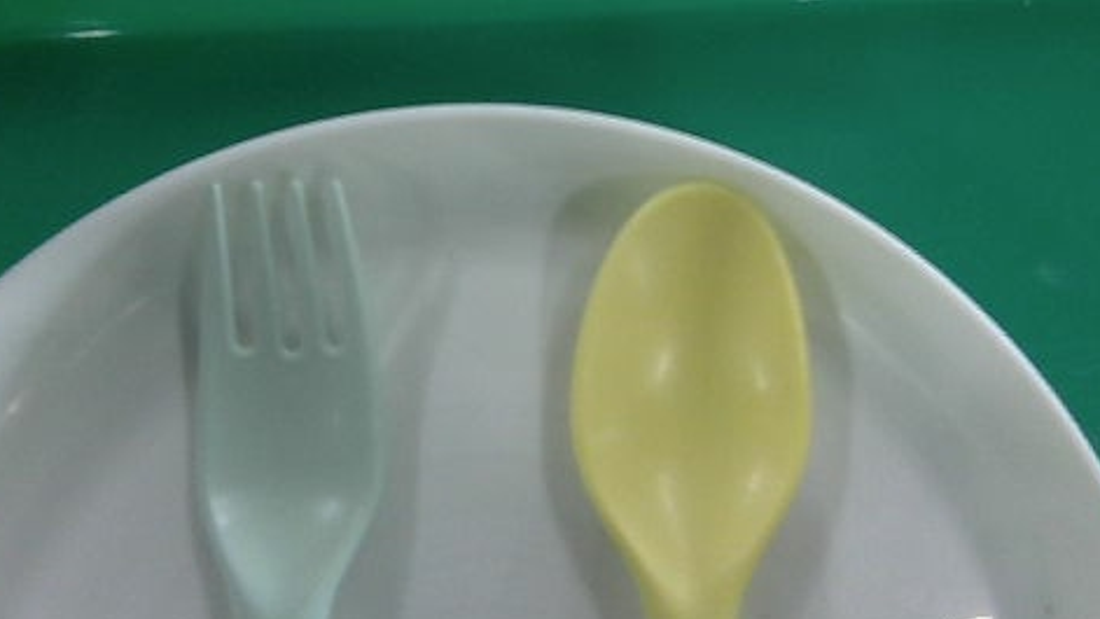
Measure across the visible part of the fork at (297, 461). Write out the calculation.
Real size ~ 2.5 cm
Edge pixels: (195, 461), (381, 461)
Size in the image = 381 - 195 = 186 px
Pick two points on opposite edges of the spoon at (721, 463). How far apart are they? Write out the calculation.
Real size ~ 3.1 cm
Edge pixels: (580, 463), (804, 463)
Size in the image = 804 - 580 = 224 px
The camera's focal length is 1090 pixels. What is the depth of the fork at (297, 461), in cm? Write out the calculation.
Depth = focal length * real size / size in the image = 1090 * 2.5 / 186 = 14.7 cm
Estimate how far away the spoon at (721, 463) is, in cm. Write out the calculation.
Depth = focal length * real size / size in the image = 1090 * 3.1 / 224 = 15.1 cm
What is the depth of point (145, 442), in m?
0.152
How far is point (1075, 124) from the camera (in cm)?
16.7
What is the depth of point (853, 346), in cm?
15.8
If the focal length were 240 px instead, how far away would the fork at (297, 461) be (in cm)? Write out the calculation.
Depth = focal length * real size / size in the image = 240 * 2.5 / 186 = 3.2 cm
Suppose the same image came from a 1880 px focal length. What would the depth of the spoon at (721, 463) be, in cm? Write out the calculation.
Depth = focal length * real size / size in the image = 1880 * 3.1 / 224 = 26.0 cm
